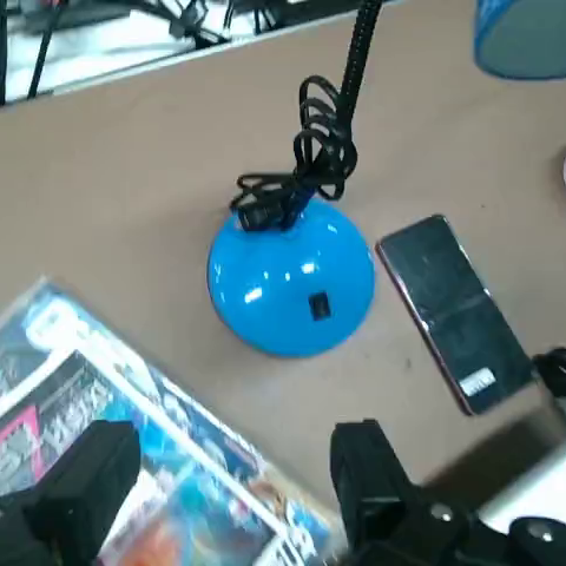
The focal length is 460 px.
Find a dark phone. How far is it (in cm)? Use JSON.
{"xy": [486, 366], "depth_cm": 38.4}
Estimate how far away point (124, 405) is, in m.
0.33
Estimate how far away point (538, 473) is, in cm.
26.4
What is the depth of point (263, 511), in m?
0.33
